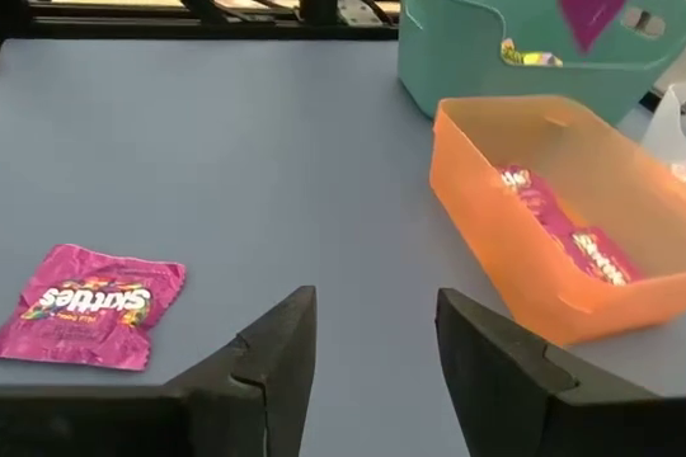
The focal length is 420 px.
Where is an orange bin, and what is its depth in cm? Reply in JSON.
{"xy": [540, 133], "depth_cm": 34.7}
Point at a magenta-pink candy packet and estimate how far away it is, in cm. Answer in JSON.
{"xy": [98, 297], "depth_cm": 22.4}
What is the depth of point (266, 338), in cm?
7.4
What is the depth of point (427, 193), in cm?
33.4
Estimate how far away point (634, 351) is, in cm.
24.6
